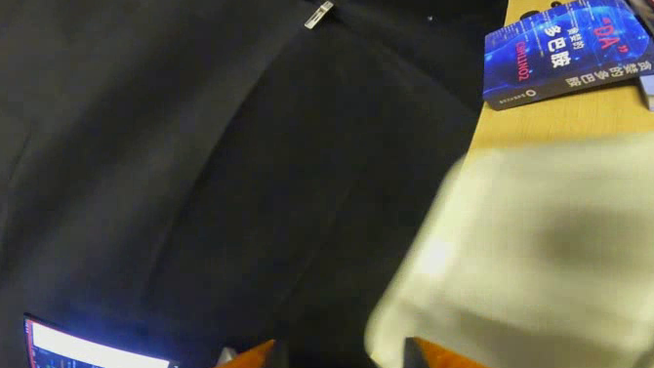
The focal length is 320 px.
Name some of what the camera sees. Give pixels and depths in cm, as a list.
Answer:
- small silver clip (318, 14): 72.2 cm
- blue book (560, 47): 30.4 cm

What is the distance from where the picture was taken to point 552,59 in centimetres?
31.5

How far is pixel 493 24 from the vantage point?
63.6 centimetres

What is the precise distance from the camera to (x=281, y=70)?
0.69 m

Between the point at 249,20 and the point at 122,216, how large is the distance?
56.4 cm

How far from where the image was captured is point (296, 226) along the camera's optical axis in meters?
0.71

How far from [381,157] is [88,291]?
0.78 metres

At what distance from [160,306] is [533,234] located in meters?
0.70

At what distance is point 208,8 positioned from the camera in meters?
0.60

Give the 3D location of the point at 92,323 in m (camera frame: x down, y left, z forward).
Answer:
(0.323, 0.519, 0.488)

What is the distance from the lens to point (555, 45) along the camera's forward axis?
312 mm

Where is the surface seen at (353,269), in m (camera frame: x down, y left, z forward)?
(0.241, -0.065, 0.757)

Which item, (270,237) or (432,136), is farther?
(432,136)

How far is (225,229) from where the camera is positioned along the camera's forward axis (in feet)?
2.13

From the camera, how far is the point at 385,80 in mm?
801

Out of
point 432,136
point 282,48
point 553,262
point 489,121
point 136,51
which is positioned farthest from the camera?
point 432,136

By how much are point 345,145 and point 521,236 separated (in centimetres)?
50.4

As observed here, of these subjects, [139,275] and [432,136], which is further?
[432,136]
